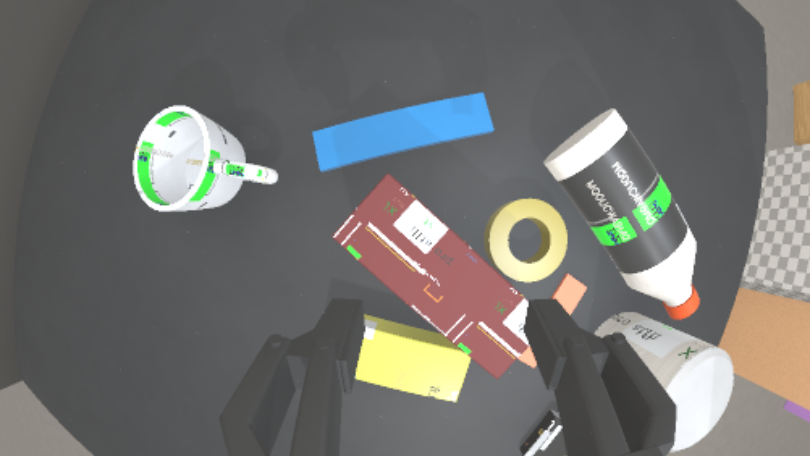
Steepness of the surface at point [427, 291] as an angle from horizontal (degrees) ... 0
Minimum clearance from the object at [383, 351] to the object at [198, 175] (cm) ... 9.9
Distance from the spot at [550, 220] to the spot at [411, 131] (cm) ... 11.7
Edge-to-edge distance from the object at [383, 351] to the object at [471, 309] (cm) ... 0.6
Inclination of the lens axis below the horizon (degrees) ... 88
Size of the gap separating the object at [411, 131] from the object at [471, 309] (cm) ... 2.5
